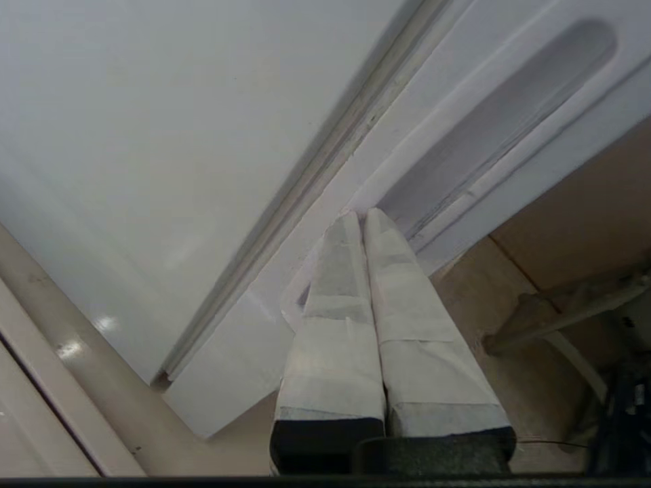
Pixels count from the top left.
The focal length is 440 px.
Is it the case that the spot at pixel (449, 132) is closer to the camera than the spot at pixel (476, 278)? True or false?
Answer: true
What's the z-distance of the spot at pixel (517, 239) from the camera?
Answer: ~1.46 metres
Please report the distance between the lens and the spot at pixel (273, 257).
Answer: ~0.18 metres
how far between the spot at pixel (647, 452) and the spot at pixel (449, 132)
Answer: ~0.62 metres
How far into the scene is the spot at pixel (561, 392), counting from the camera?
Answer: ~1.42 metres
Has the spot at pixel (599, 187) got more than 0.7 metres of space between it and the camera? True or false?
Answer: true
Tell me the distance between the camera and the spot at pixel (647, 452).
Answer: ~0.53 metres
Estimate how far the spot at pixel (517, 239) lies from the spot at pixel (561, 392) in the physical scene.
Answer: ~0.52 metres
